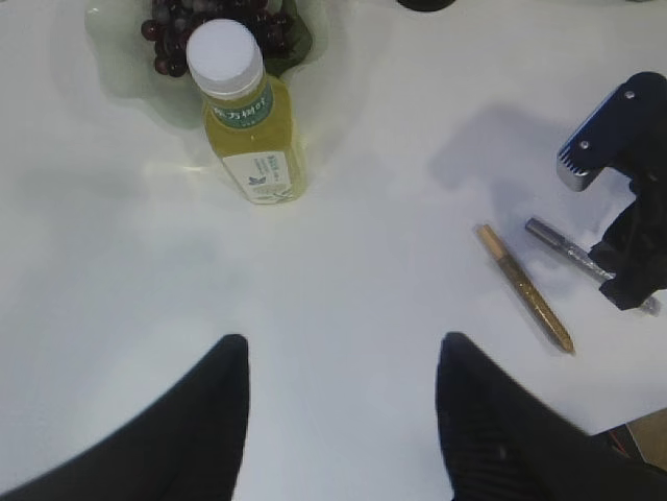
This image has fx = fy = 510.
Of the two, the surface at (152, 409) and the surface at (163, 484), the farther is the surface at (152, 409).
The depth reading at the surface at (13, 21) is 525 millimeters.
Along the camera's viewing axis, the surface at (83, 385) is 441 millimeters out.
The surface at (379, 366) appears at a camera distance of 439 millimeters.
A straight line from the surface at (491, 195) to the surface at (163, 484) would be 443 millimeters long.
